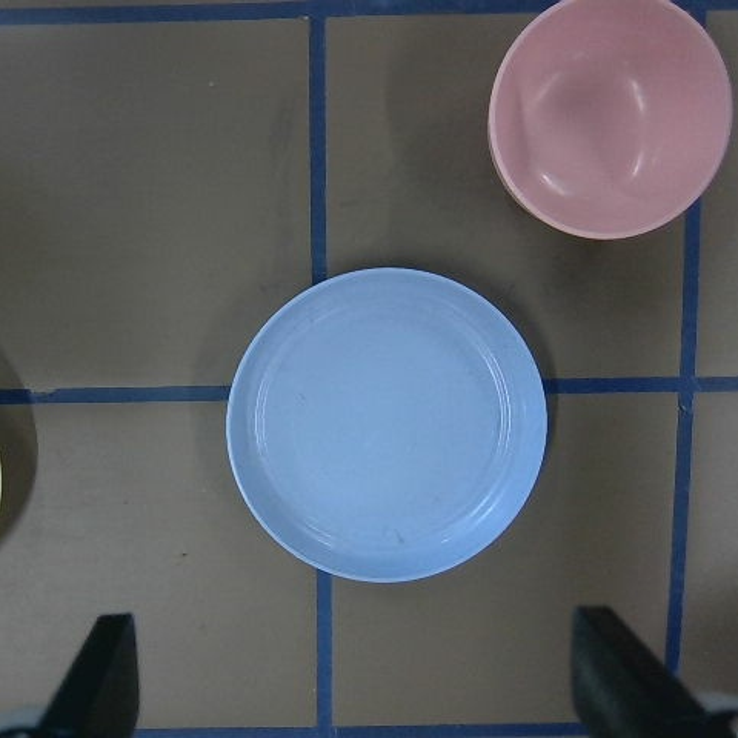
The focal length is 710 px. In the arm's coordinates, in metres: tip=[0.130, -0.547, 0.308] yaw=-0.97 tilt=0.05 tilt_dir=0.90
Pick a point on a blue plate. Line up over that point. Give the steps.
Blue plate: at (386, 423)
Going straight down, the gripper lands at: (323, 433)
Gap right in the picture ≈ 0.041 m
Gap up in the picture ≈ 0.006 m
Picture right, in the arm's axes = (cos(yaw), sin(yaw)) = (cos(-0.97), sin(-0.97)) = (0.565, -0.825)
Picture up, in the arm's axes = (-sin(yaw), cos(yaw)) = (0.825, 0.565)
Move = gap right × picture right + gap up × picture up = 0.041 × (0.565, -0.825) + 0.006 × (0.825, 0.565) = (0.028, -0.030) m
Target = tip + move = (0.130, -0.547) + (0.028, -0.030) = (0.158, -0.577) m
Length of the move = √(0.028² + (-0.030)²) = 0.041 m
Lined up before the move (within 0.02 m)? 0.041 ≥ 0.02, so no
